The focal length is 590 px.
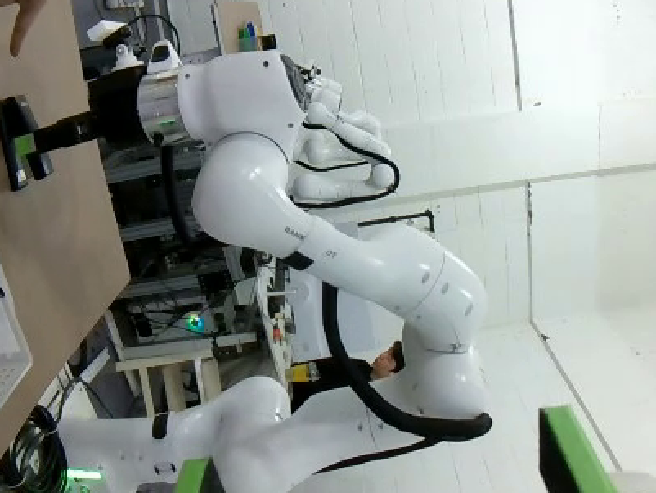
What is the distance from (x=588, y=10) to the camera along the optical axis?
3637mm

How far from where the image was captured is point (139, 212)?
106.22 inches

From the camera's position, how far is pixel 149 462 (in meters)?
0.864

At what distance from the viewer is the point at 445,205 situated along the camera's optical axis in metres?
4.268

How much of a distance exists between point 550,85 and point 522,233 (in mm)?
1137

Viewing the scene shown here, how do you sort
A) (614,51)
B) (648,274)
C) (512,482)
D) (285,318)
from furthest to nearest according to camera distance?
1. (648,274)
2. (614,51)
3. (512,482)
4. (285,318)

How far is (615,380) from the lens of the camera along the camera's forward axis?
12.605 ft

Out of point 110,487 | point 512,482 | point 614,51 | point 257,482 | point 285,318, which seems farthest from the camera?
point 614,51

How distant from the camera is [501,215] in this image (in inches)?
168.70

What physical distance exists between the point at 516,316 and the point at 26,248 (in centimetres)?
442.6

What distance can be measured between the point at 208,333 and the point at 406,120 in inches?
80.56

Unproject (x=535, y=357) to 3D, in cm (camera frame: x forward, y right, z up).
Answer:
(434.9, 160.3, -85.6)

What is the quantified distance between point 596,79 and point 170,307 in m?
3.215

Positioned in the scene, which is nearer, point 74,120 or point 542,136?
point 74,120

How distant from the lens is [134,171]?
242.7 centimetres

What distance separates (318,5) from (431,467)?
121.08 inches

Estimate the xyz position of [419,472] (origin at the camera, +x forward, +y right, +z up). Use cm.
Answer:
(354.1, 56.9, -142.6)

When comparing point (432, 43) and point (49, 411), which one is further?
point (432, 43)

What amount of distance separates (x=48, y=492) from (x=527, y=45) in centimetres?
388.1

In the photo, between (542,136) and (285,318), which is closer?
(285,318)

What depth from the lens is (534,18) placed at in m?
3.678

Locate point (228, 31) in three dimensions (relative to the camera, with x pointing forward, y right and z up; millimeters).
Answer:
(2362, -424, 897)

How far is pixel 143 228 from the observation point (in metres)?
2.544
